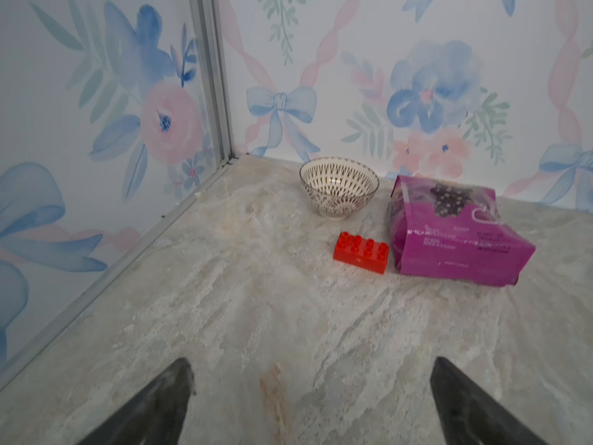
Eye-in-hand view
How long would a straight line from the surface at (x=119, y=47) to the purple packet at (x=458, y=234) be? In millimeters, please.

Around 453 mm

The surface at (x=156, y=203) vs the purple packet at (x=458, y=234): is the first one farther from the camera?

Yep

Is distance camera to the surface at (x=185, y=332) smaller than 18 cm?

Nope

